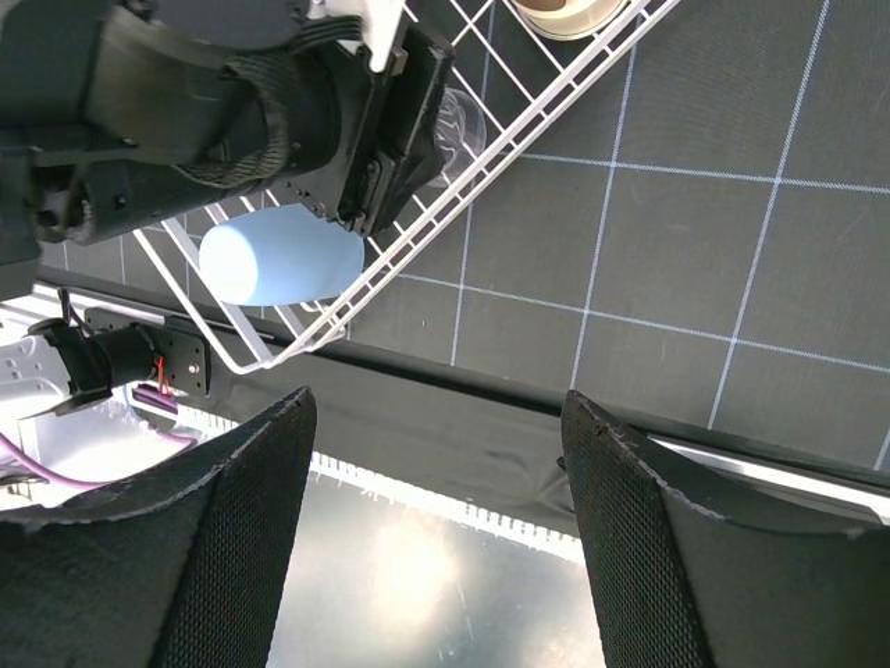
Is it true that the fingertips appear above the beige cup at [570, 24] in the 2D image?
no
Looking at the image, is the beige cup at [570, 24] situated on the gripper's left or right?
right
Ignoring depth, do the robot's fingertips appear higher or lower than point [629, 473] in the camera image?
higher
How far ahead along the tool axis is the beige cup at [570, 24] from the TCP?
25.4 cm
